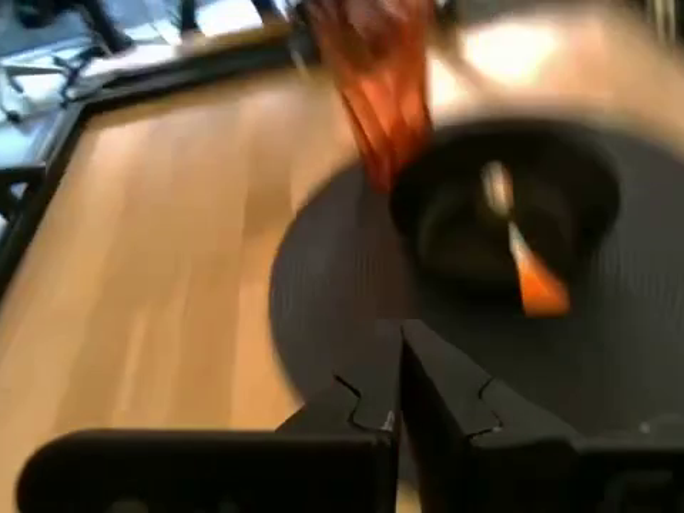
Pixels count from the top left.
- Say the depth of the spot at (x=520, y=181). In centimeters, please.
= 38.2
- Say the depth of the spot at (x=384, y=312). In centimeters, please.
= 35.0
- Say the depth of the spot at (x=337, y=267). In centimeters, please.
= 38.9
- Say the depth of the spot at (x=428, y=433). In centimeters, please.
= 7.6
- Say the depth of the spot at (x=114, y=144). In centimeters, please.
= 59.2
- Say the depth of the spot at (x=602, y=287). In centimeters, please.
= 32.1
